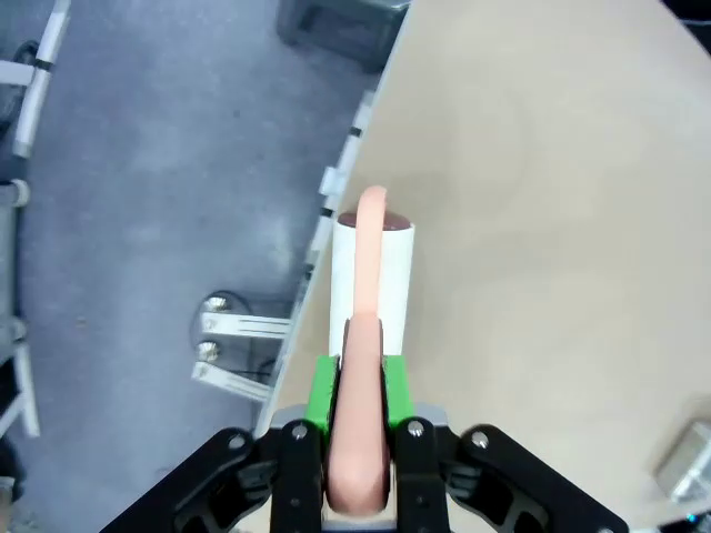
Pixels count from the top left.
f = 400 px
[request] Is it the case that the white lint roller at 373,272 is closer to the camera than the surface at 281,277? Answer yes or no.
[reply] yes
[request] Now determine: the surface at 663,188 or the surface at 24,270, which is farther from the camera?
[reply] the surface at 24,270
[request] The surface at 127,143 is how far from the camera in mm? A rough figure will do.
[reply] 987mm
[request] Can you measure the white lint roller at 373,272 to the surface at 128,303 in mm? A rough figure will do.
[reply] 1199mm
[request] How far do you reckon the surface at 24,270 is from the surface at 242,100 in mm? A rough figure will do.
[reply] 933mm
[request] How far off is the surface at 128,303 from whoever took this picture in mm? A rough figure will do.
[reply] 1131mm
